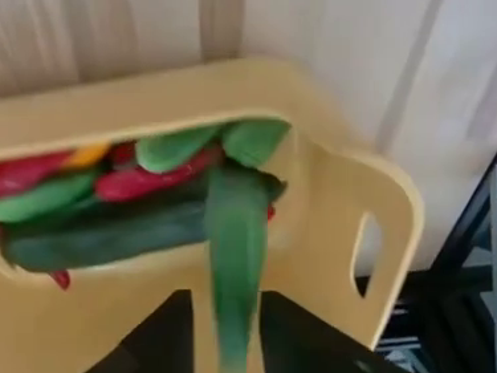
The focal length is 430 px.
**Tell me which way, left or right, the TCP should go for the yellow bin located at (19, 333).**
Left, that's it.

**Up or down in my own frame, to aim at the yellow bin located at (19, 333)?**
Go down to aim at the yellow bin located at (19, 333).

